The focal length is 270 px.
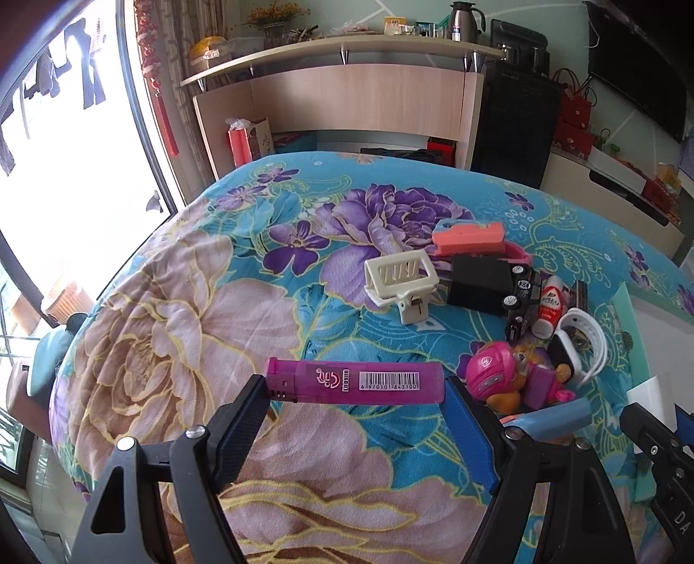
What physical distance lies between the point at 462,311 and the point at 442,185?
219mm

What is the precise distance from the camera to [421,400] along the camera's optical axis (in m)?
0.106

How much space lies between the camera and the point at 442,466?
128 millimetres

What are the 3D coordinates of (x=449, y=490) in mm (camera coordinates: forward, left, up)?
(118, -56, -106)

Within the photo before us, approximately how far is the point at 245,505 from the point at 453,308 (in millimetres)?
206

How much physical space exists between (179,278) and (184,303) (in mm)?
35

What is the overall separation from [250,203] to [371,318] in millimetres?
240

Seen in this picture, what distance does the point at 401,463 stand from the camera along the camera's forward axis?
133 mm

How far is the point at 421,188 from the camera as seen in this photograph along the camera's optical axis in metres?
0.326

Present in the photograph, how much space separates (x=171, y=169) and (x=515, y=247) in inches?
58.71

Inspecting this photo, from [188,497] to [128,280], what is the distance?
0.932ft

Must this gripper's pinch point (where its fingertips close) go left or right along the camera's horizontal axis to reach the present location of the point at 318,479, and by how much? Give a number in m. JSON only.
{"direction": "left", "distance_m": 0.019}

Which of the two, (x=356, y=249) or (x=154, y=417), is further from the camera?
(x=356, y=249)

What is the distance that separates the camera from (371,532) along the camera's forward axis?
10.8 centimetres

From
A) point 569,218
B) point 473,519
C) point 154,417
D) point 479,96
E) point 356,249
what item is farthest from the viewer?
point 479,96

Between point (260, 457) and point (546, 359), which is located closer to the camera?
point (260, 457)

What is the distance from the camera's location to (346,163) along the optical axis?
1.255 feet

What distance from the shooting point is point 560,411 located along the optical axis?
10.8 cm

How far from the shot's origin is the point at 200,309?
206mm

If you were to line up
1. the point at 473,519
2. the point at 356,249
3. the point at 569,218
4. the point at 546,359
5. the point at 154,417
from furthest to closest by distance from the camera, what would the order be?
the point at 569,218 → the point at 356,249 → the point at 546,359 → the point at 154,417 → the point at 473,519

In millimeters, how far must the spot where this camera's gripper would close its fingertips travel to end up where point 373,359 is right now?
48

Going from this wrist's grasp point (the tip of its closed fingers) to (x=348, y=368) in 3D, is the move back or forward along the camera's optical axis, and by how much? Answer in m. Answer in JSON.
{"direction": "back", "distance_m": 0.019}

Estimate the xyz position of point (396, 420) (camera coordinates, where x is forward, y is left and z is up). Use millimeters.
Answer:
(150, -27, -70)

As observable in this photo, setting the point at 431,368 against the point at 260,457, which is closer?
the point at 431,368

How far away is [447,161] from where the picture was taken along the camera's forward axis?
3.926 ft

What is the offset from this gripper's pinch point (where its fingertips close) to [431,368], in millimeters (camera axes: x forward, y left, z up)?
(-19, -35, 7)

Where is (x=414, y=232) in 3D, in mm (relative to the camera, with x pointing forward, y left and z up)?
(266, -65, 77)
